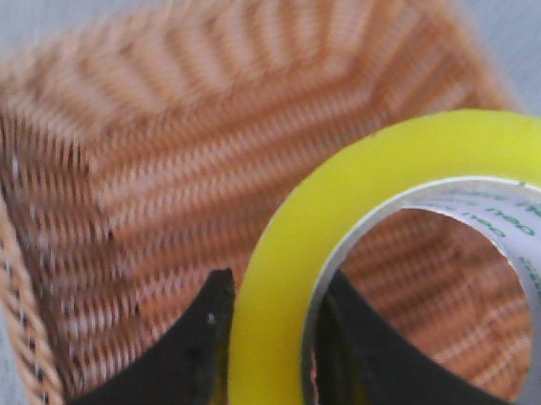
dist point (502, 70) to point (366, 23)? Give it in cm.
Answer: 10.1
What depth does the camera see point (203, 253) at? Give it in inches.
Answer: 10.0
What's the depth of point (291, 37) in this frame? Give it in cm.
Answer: 24.6
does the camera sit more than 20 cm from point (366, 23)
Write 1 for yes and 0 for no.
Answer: 1
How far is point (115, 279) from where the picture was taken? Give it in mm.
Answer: 246
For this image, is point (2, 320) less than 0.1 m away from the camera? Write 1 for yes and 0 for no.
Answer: 0
